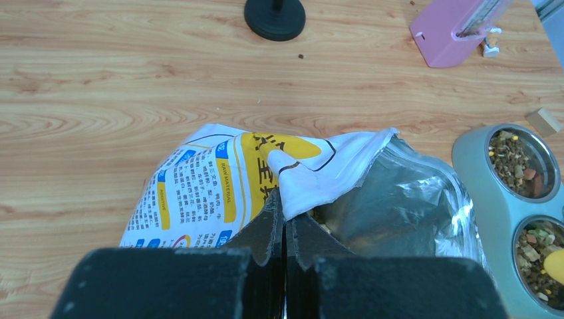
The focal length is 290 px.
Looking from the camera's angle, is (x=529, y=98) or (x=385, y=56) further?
(x=529, y=98)

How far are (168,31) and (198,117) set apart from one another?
0.536 ft

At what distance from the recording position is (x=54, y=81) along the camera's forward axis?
40.0 centimetres

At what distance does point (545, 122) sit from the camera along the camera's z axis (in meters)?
0.532

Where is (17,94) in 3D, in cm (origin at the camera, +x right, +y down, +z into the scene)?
(-36.5, -9.2, 38.5)

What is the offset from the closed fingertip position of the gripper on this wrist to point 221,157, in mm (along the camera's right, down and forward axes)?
(-38, -21, 21)

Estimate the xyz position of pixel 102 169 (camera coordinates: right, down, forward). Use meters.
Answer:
(-0.242, 0.010, 0.374)

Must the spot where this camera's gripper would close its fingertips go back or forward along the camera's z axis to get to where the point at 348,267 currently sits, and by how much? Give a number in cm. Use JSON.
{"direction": "back", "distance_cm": 11.5}

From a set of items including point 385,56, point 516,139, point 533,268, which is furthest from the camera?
point 385,56

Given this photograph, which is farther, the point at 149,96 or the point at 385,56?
the point at 385,56

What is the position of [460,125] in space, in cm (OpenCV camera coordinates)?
(31.4, -6.8, 51.7)

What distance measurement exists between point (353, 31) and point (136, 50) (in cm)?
38.0

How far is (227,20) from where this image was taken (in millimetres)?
494

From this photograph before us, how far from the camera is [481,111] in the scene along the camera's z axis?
1.764ft

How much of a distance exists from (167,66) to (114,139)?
0.138 m

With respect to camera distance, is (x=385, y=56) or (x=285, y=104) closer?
(x=285, y=104)

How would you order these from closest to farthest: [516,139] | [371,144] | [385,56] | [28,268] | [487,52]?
[371,144] < [28,268] < [516,139] < [385,56] < [487,52]

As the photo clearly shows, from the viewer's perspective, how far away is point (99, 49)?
430mm

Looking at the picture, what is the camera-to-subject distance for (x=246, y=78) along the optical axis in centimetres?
46.3

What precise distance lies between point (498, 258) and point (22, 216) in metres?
0.621

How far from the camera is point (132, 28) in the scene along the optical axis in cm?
45.2

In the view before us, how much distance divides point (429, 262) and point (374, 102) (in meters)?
0.494

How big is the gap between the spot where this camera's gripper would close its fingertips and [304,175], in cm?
2.0

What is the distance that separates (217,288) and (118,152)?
1.369 feet

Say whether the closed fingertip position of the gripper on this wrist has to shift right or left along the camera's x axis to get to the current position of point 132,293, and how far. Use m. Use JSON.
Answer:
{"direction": "left", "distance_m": 0.016}

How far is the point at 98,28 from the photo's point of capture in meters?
0.441

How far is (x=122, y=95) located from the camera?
0.413 m
